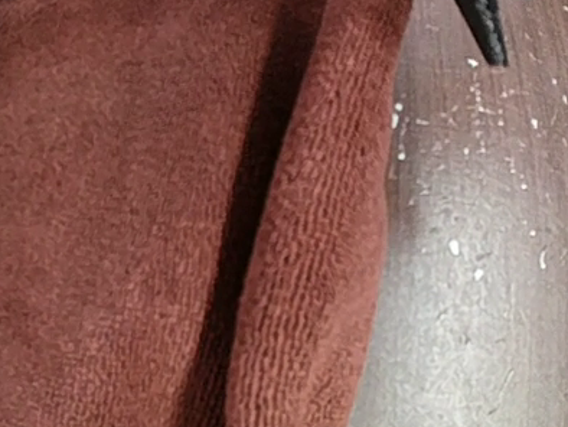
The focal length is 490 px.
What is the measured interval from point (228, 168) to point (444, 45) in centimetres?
9.7

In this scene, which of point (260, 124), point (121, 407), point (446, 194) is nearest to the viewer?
point (121, 407)

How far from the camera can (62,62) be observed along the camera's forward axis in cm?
11.4

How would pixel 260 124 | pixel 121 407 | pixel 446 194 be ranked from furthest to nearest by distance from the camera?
pixel 446 194 > pixel 260 124 > pixel 121 407

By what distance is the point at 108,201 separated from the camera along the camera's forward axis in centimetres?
9.9

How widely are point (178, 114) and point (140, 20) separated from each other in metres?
0.035

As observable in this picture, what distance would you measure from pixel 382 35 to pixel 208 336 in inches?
2.88

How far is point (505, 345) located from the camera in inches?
4.61

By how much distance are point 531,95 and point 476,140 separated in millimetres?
36

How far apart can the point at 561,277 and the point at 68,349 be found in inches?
5.17

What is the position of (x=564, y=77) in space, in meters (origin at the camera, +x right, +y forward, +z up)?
(0.107, 0.160, 0.052)

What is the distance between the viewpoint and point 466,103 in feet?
0.475

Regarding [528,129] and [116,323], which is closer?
[116,323]

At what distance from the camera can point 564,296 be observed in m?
0.126

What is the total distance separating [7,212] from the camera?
97 mm

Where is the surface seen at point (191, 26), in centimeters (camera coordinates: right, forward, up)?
(-2.4, 11.8, 4.8)

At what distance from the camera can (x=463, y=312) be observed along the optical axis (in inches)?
4.67

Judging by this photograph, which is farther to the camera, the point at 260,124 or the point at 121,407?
the point at 260,124

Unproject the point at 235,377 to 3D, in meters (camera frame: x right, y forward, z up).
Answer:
(-0.008, 0.080, -0.028)

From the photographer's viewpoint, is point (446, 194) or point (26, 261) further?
point (446, 194)

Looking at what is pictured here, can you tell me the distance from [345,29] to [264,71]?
2.2cm

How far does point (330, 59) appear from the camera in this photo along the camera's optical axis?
0.098m

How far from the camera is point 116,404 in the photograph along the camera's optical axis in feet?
0.268
